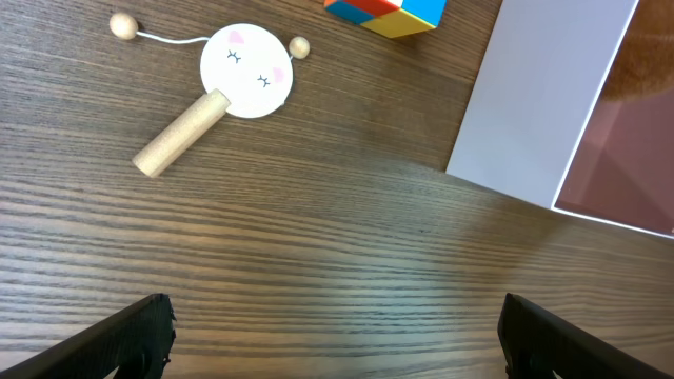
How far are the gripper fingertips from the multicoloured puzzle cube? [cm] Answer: Approximately 15.7cm.
